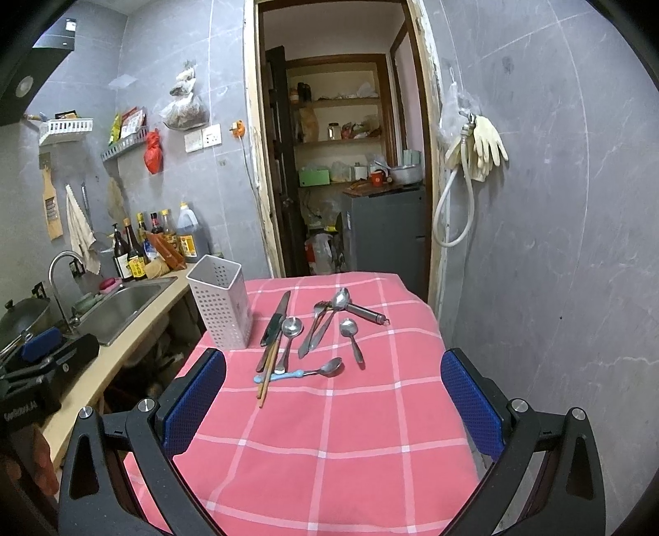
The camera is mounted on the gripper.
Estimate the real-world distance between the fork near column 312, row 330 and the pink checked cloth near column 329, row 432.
238 mm.
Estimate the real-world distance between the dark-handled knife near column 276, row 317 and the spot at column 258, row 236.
553 mm.
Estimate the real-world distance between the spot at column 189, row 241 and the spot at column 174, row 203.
217 mm.
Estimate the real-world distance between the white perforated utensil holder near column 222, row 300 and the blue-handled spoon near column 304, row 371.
186 mm.
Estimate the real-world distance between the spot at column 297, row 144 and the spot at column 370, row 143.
639 mm.
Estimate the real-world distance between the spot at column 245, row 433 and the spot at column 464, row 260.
1052 mm.
